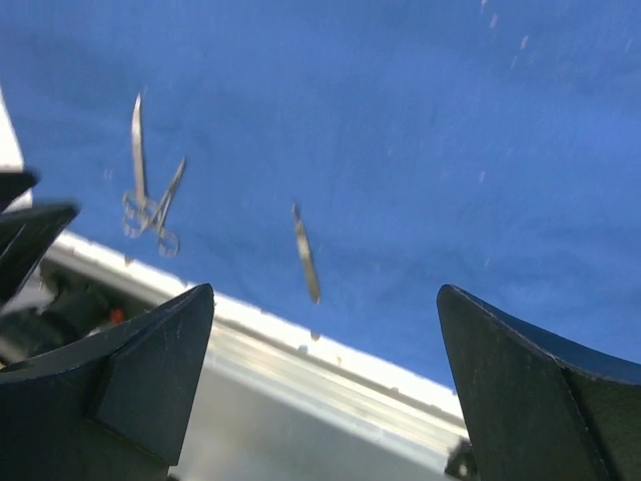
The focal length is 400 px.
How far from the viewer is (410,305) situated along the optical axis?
36.7cm

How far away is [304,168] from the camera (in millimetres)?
329

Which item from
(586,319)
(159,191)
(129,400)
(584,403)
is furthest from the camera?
(159,191)

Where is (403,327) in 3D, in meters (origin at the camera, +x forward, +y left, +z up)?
(0.385, -0.073, -0.078)

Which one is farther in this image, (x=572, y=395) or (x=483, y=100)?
(x=483, y=100)

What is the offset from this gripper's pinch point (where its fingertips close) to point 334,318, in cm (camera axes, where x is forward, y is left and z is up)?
(26.3, -0.7, -5.7)

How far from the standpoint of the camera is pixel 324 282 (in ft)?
1.277

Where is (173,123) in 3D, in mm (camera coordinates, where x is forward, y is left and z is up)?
(358, 141, 112)

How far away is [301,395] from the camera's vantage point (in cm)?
51.1

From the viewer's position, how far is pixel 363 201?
32.4 cm

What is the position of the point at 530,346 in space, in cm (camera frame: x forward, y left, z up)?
(8.6, -4.4, -2.2)

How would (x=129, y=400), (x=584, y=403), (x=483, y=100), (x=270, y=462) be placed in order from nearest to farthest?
(x=584, y=403) → (x=129, y=400) → (x=483, y=100) → (x=270, y=462)

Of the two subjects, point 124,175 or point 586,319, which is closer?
point 586,319

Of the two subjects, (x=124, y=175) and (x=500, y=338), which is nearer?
(x=500, y=338)

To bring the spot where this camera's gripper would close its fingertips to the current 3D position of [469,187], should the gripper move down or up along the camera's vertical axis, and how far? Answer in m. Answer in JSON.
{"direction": "up", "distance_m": 0.061}

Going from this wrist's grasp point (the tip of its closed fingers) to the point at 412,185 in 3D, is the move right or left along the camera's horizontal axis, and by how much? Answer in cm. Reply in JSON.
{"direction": "right", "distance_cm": 6.6}

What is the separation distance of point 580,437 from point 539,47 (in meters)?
0.241

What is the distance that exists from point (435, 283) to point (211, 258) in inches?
9.34

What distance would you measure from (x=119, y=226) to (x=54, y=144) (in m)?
0.109

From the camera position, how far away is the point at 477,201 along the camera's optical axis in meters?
0.291

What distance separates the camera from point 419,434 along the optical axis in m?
0.470

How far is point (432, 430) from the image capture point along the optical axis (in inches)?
18.00

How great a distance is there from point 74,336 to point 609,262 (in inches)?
22.22

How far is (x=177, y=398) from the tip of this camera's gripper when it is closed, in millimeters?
61

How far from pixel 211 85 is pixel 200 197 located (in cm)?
11.1

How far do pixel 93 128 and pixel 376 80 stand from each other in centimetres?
29.8

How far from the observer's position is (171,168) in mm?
386
